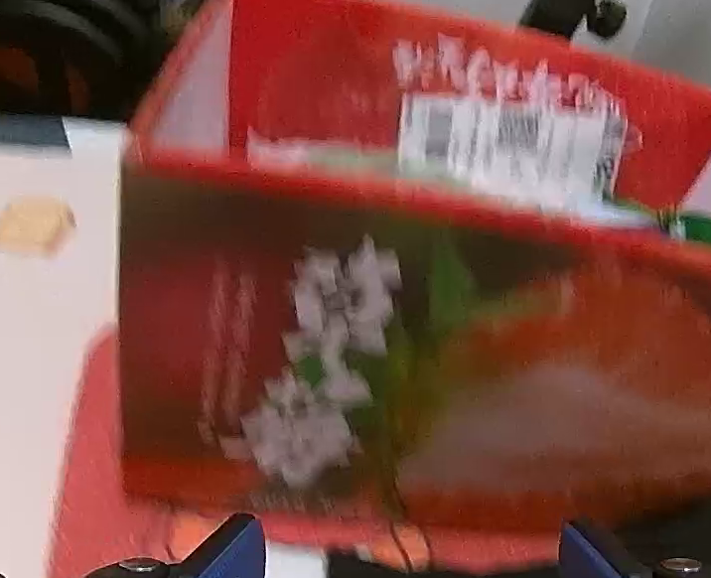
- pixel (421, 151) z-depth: 40.7 cm
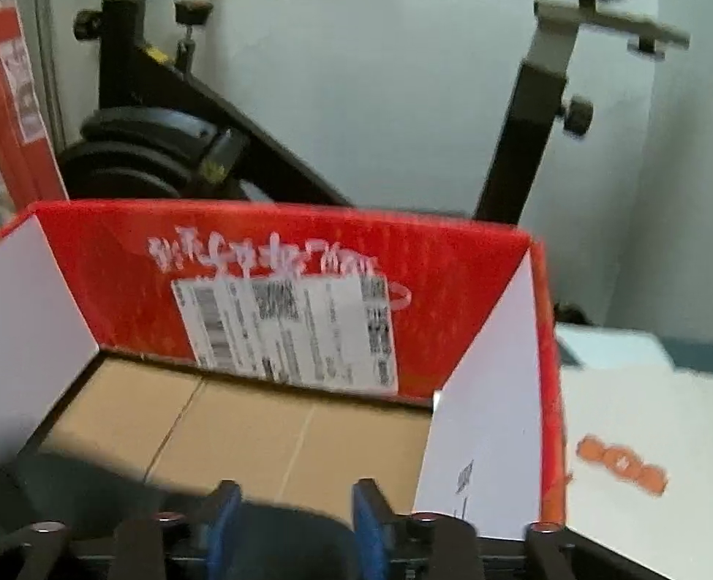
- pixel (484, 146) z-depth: 96.7 cm
